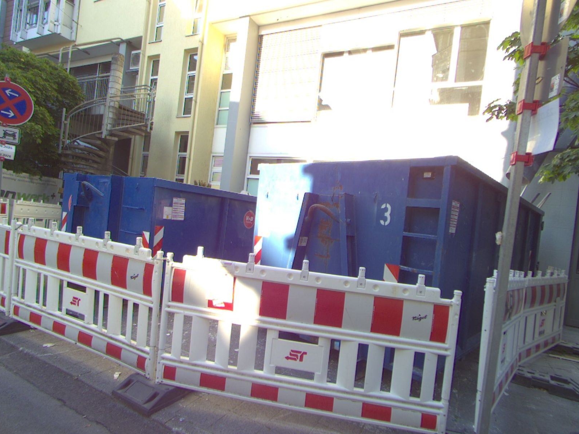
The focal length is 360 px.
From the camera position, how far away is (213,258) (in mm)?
5466

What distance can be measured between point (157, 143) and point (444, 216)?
39.3ft

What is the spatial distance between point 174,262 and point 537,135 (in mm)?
4247

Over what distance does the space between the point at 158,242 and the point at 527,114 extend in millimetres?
4074

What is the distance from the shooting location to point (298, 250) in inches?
155

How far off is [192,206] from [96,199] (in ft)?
4.89

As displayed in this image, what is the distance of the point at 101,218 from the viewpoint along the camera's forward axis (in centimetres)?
507

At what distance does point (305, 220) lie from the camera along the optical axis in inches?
152

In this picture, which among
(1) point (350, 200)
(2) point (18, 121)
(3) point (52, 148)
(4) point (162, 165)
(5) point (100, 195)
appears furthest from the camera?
(4) point (162, 165)

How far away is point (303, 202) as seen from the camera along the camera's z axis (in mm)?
4103

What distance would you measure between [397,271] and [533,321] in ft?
7.95

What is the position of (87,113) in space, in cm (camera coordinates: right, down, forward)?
(-682, -336, 1186)

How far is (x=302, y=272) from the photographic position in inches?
159

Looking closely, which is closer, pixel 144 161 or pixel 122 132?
pixel 122 132

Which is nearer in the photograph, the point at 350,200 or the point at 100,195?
the point at 350,200

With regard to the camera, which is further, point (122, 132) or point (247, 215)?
point (122, 132)

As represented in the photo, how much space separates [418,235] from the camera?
129 inches

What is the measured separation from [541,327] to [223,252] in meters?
4.49

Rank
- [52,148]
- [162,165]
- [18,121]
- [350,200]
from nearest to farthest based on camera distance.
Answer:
[350,200] < [18,121] < [52,148] < [162,165]

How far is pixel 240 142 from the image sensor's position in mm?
11936

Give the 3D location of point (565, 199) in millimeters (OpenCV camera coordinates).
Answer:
(5662, -335, 7597)

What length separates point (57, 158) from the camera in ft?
36.3

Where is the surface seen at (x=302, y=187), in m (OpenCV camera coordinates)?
(0.15, -0.32, 4.13)
